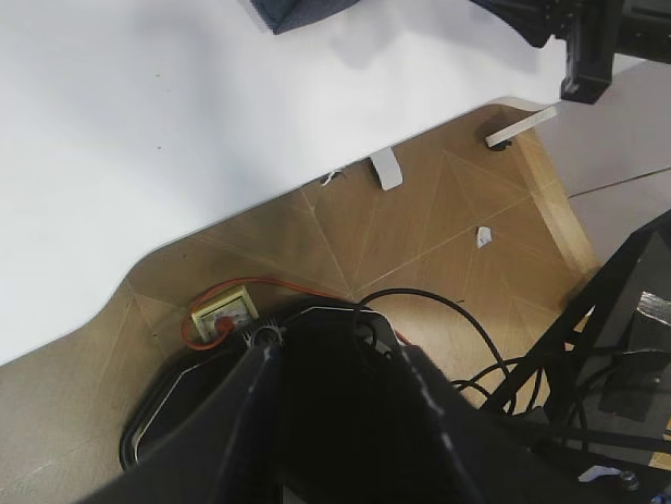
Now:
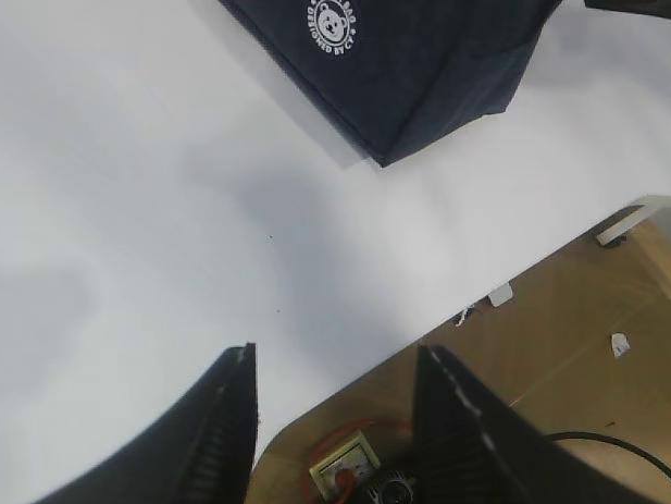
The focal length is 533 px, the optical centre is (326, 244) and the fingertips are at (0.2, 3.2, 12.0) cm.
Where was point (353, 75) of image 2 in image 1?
out of view
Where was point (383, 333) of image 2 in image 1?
[259, 179]
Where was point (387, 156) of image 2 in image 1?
[281, 25]
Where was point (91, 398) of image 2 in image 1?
out of view
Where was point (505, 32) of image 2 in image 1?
out of view
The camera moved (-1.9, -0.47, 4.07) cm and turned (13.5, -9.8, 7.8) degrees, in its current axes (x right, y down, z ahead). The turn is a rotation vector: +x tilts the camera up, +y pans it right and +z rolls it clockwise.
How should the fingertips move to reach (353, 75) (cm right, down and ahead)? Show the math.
In image 1: out of view, so can't triangulate
Estimated depth ≈ 32.1 cm
Right of the camera = (x - centre x) · depth / focal length = (353 - 326) · 32.1 / 533 = 1.6 cm
Down from the camera = (y - centre y) · depth / focal length = (75 - 244) · 32.1 / 533 = -10.2 cm
From the fingertips = (right, down, depth) - fingertips = (1.6, -10.2, 32.1) - (0.2, 3.2, 12.0) = (1.4, -13.4, 20.1) cm
Would closing now pinch that exact spot? no
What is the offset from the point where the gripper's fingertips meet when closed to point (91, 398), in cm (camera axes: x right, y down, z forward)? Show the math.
In image 1: out of view, so can't triangulate
Estimated depth ≈ 28.6 cm
Right of the camera ≈ -12.4 cm
Down from the camera ≈ 8.2 cm
From the fingertips = (right, down, depth) - fingertips = (-12.4, 8.2, 28.6) - (0.2, 3.2, 12.0) = (-12.6, 5.0, 16.6) cm
Would closing now pinch that exact spot? no
